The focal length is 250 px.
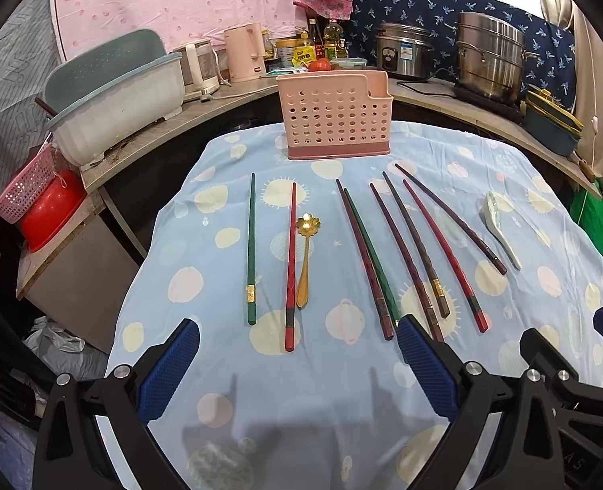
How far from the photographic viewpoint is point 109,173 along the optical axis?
38.1cm

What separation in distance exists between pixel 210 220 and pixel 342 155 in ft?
0.792

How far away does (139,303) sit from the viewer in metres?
0.233

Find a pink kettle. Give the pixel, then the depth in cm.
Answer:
(246, 53), 70.7 cm

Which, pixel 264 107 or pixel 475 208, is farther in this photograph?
pixel 264 107

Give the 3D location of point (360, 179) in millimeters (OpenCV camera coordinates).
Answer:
(87, -96, 349)

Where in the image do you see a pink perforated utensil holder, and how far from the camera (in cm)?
(333,116), 35.3 cm

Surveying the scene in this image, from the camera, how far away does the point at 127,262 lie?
55.7cm

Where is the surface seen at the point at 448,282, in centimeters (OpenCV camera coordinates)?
(15.3, 3.9, 22.0)

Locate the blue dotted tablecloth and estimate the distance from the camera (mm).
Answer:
(296, 387), 171 mm

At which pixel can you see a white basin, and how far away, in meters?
(116, 103), 0.388 meters

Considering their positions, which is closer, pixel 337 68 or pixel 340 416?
pixel 340 416

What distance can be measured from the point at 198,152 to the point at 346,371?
3.029ft

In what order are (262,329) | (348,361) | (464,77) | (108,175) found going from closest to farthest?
1. (348,361)
2. (262,329)
3. (108,175)
4. (464,77)

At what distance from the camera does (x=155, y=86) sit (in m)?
0.446

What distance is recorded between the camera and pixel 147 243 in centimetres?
71.3

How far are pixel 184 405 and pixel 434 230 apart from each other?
318 millimetres

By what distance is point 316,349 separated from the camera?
0.635 feet

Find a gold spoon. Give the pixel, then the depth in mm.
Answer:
(306, 259), 261 mm

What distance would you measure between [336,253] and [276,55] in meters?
1.101

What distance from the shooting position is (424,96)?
0.623 m

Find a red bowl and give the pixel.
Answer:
[50,211]

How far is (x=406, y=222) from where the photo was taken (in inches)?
11.12
